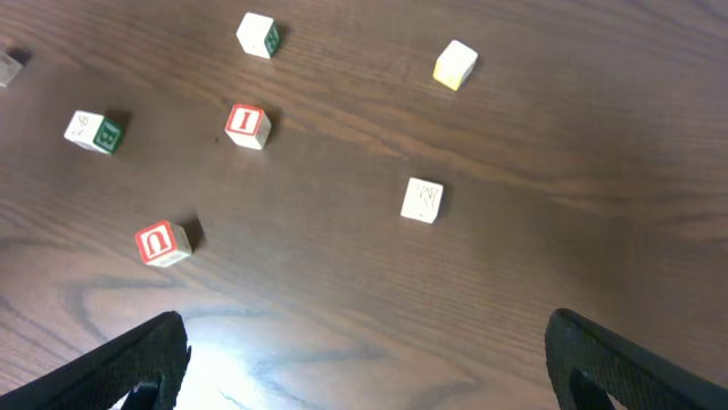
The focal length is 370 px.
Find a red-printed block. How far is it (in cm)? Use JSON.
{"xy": [163, 243], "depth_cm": 32.0}
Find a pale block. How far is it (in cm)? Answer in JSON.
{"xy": [423, 197], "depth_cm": 32.5}
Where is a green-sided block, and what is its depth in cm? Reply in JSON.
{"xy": [107, 140], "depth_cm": 36.8}
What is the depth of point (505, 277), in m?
0.33
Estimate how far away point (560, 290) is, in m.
0.33
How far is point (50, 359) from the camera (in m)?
0.33
